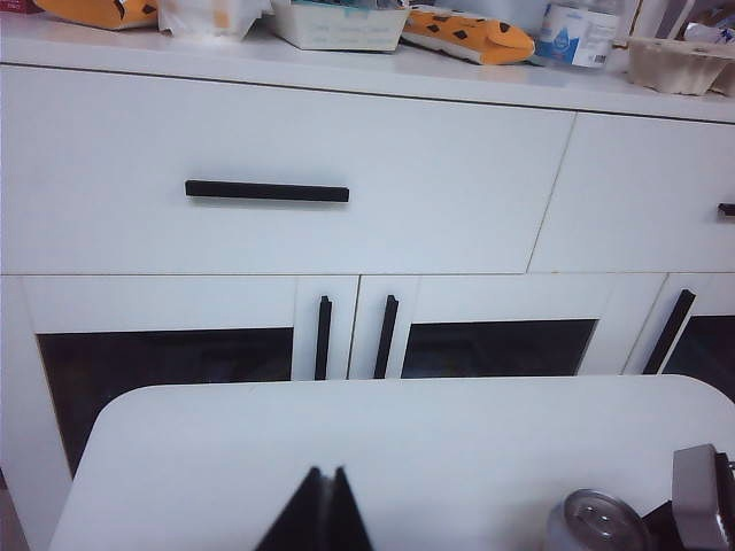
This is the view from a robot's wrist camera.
To protect a centred gripper from the black bar handle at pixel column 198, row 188, on which side should a bumper pad go, right or left? -> left
Which way should the gripper drift, left or right, to steer clear of the black bar handle? -> right
